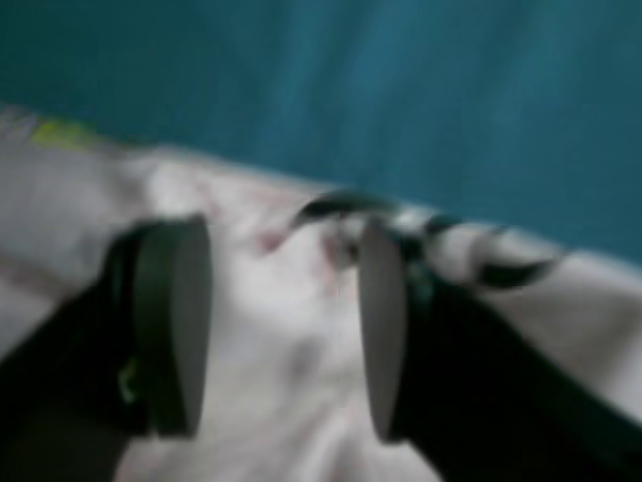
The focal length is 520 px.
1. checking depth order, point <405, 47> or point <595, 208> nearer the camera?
Point <595, 208> is nearer.
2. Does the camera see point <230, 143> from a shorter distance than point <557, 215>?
Nope
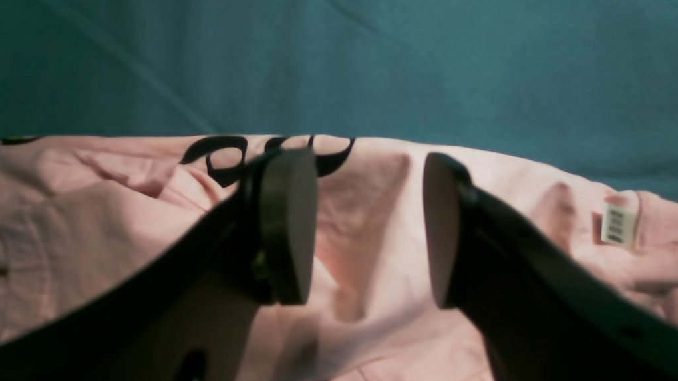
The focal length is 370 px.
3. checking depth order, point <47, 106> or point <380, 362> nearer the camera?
Point <380, 362> is nearer.
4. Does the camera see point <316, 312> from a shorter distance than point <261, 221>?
Nope
